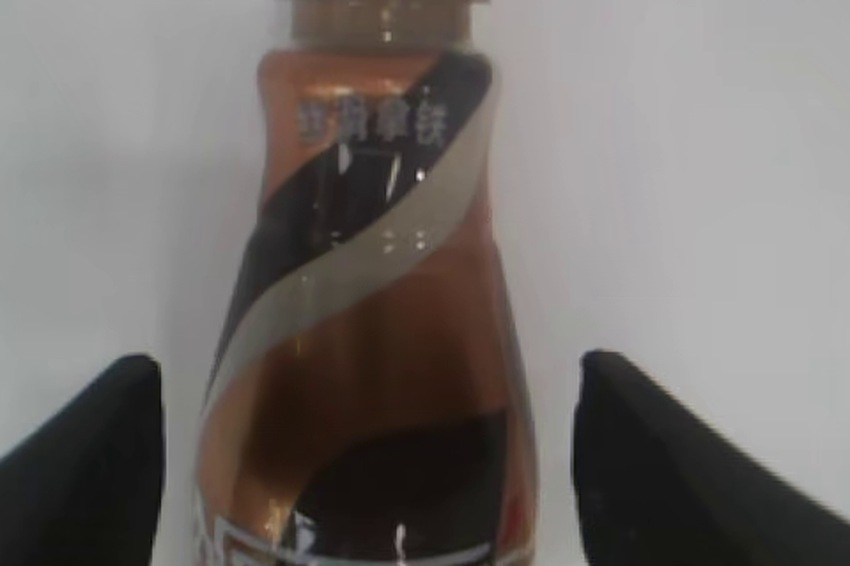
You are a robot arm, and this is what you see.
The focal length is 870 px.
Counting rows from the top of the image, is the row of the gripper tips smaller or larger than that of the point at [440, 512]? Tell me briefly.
The row number is smaller for the gripper tips.

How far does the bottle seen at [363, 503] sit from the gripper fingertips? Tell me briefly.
The straight-line distance between the gripper tips and the bottle seen at [363, 503] is 1.3 cm.

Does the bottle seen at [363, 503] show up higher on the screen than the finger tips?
No.

